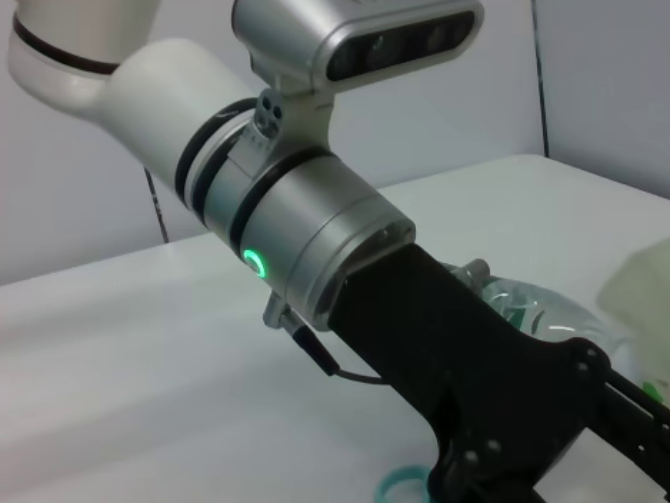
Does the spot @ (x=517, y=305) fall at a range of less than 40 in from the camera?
Yes.
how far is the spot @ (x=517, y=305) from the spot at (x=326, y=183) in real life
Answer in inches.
About 6.4 in.
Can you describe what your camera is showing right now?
A white and silver robot arm with a camera mounted on it and a black gripper reaches down over a white table, with a clear plastic item partly hidden behind it.
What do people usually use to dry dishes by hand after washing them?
A dish towel
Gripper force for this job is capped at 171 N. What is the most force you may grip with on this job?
171 N
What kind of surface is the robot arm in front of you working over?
It is working over a plain white tabletop.
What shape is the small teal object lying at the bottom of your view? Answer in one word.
Ring
